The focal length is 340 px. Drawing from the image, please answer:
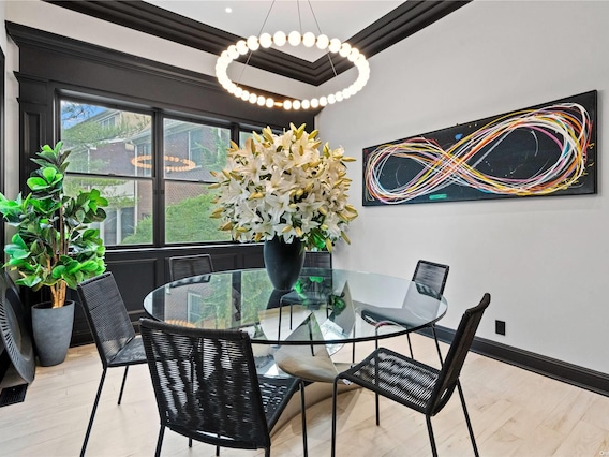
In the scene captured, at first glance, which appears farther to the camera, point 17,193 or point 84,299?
point 17,193

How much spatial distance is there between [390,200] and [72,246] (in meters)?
3.10

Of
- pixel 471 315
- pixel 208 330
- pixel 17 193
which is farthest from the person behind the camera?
pixel 17 193

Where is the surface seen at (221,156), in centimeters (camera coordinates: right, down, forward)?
(-104, -90, 416)

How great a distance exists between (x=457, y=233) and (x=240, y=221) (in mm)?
2305

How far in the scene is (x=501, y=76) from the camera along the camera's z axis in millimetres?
2858

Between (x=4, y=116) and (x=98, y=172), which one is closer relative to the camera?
(x=4, y=116)

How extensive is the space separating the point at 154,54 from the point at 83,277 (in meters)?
2.38

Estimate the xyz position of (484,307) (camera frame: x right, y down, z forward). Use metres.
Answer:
(0.70, 0.31, 1.34)

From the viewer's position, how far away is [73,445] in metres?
1.73

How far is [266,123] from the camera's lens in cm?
441

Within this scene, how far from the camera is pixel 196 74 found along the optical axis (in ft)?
12.2

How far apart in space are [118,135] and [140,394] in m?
2.57

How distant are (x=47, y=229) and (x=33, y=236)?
111 millimetres

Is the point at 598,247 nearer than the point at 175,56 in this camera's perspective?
Yes

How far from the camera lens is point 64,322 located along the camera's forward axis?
8.73 ft

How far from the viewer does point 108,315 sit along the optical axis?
1796 mm

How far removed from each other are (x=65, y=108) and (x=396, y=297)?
3453 millimetres

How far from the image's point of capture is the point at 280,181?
1.66 m

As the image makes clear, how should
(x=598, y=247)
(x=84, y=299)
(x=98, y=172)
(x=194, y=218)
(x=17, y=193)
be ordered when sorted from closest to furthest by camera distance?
(x=84, y=299)
(x=598, y=247)
(x=17, y=193)
(x=98, y=172)
(x=194, y=218)

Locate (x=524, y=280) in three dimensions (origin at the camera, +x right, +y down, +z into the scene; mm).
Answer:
(1767, 417, 2751)

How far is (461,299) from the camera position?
3.19 m

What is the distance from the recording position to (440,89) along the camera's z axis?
3.29 m
